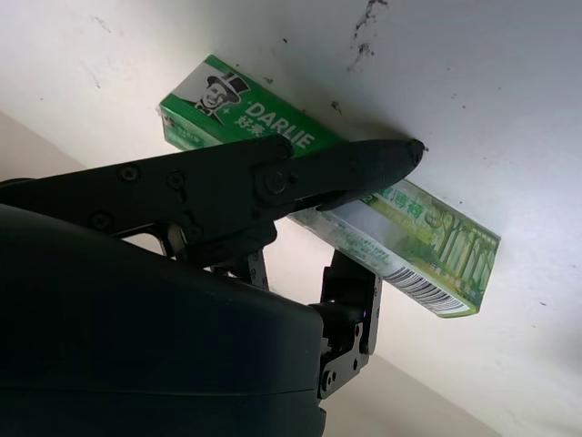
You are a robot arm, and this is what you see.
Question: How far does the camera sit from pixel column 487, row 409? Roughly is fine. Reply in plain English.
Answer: Looking through the camera, pixel column 487, row 409 is about 497 millimeters away.

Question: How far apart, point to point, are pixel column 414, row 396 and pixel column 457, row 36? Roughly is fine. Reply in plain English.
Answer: Between pixel column 414, row 396 and pixel column 457, row 36, the distance is 662 millimeters.

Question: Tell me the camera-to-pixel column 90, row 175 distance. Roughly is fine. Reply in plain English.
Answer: Pixel column 90, row 175 has a depth from the camera of 70 millimeters.

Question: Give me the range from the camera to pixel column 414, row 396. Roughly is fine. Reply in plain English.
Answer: Relative to the camera, pixel column 414, row 396 sits at a depth of 625 millimeters.

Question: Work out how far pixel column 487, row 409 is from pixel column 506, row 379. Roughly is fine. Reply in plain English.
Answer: The distance separating pixel column 487, row 409 and pixel column 506, row 379 is roughly 225 millimeters.

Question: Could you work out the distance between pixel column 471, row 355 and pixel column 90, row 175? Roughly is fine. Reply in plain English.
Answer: Taking depth into account, pixel column 471, row 355 and pixel column 90, row 175 are 343 millimeters apart.

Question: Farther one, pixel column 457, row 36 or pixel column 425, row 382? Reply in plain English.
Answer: Depth comparison of pixel column 457, row 36 and pixel column 425, row 382: the farther is pixel column 425, row 382.

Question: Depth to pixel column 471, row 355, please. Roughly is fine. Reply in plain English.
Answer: Looking through the camera, pixel column 471, row 355 is about 319 millimeters away.

